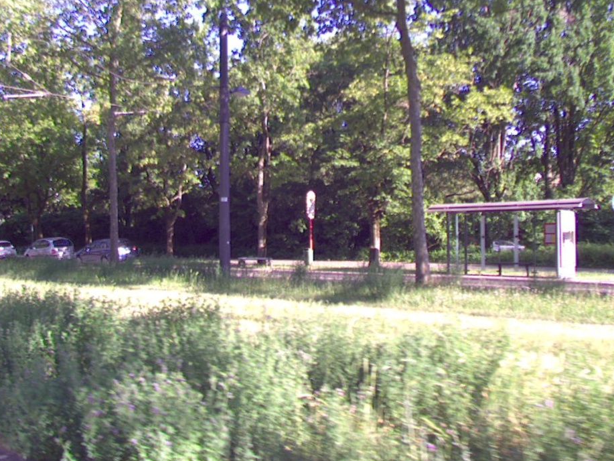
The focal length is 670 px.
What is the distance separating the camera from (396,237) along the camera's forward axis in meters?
43.9

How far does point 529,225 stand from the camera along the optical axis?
31713mm

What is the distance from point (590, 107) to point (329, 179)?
49.5 ft

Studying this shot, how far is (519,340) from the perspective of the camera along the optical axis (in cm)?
851

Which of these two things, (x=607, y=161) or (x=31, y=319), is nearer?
(x=31, y=319)

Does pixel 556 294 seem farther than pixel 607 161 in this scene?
No

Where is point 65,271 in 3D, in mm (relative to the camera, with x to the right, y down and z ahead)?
(-8667, 1415, 23806)

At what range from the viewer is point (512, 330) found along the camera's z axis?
8.97 metres

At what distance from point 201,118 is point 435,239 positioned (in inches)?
597

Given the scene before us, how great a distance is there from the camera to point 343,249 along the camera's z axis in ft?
129

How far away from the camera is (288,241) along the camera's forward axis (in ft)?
134

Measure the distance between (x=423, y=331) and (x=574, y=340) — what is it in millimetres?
2019

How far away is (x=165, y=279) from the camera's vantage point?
785 inches

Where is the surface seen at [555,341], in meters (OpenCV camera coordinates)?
(3.06, 1.33, 8.30)

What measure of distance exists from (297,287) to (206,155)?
31017mm

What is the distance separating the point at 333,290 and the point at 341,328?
5.17 metres

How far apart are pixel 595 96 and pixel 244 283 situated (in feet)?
82.8

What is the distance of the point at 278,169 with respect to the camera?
109 ft

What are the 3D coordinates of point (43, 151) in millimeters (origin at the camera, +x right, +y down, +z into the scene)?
(-16593, -4860, 41679)

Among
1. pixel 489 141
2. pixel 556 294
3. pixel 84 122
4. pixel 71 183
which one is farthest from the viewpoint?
pixel 71 183

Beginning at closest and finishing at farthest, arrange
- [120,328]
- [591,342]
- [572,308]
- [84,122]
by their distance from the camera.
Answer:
[591,342] < [120,328] < [572,308] < [84,122]

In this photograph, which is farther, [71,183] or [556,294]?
[71,183]

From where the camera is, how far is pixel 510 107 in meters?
27.8
